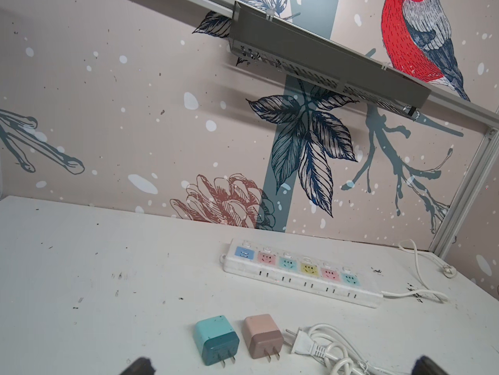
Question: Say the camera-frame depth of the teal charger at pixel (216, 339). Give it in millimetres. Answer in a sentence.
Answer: The teal charger at pixel (216, 339) has a depth from the camera of 305 mm.

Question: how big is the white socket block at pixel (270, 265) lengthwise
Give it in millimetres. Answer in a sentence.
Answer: The actual length of the white socket block at pixel (270, 265) is close to 296 mm.

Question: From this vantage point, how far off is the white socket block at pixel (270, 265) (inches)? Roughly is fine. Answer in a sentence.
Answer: In this image, the depth of the white socket block at pixel (270, 265) is roughly 19 in.

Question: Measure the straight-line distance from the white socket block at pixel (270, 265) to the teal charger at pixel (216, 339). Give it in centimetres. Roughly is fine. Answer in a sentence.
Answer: Measured point to point, the white socket block at pixel (270, 265) and the teal charger at pixel (216, 339) are 19 cm apart.

